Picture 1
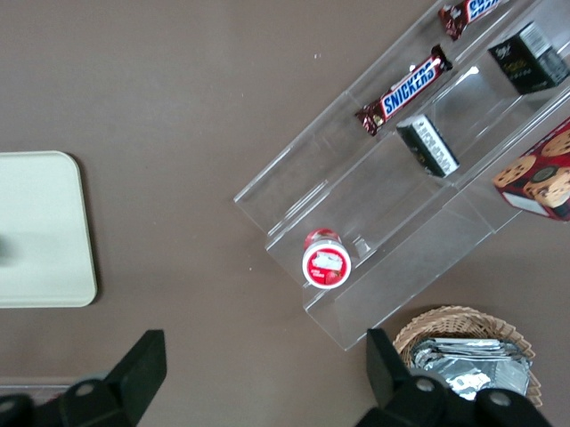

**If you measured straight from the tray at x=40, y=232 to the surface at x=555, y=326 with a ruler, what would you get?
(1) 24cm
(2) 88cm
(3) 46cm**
2

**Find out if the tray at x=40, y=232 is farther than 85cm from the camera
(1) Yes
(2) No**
2

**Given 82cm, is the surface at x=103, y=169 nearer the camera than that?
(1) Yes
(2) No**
1

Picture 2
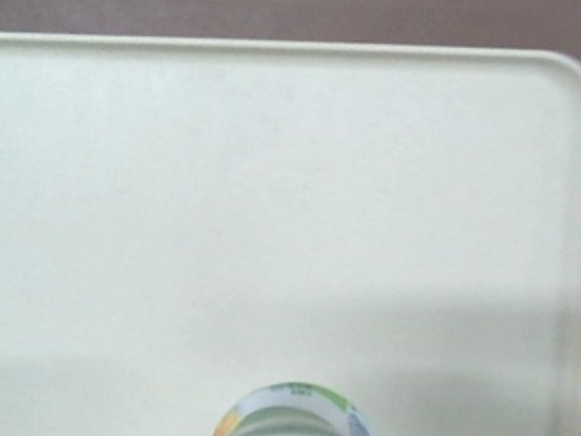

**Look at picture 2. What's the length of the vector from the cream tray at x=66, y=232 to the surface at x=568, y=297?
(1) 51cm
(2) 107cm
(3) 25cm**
3

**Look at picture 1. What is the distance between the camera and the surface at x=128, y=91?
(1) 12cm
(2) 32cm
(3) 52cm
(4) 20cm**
3

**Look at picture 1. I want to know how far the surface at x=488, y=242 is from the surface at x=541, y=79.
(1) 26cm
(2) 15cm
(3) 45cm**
1

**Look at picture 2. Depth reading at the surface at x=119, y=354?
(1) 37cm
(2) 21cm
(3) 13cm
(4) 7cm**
1

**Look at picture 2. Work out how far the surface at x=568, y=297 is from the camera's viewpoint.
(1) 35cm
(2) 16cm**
1

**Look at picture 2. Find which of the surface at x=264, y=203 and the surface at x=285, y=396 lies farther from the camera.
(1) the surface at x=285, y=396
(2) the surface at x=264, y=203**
2

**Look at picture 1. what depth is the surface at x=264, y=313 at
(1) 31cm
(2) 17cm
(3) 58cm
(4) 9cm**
3

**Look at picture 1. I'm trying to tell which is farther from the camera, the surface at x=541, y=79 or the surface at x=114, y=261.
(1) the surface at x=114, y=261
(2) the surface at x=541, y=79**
1

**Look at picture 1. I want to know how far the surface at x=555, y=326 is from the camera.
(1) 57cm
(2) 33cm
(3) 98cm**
1

